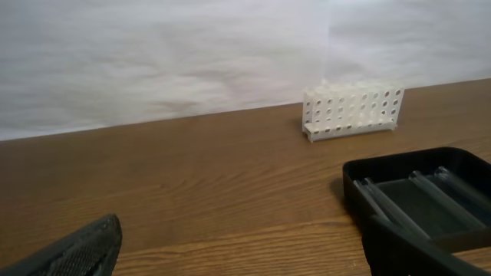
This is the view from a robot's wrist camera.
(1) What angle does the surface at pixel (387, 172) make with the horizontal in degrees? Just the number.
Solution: 83
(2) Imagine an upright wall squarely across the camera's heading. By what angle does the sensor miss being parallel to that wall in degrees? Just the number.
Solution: 30
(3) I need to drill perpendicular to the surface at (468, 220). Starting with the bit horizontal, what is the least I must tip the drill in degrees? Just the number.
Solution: 89
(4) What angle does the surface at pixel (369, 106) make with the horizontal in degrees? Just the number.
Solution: 90
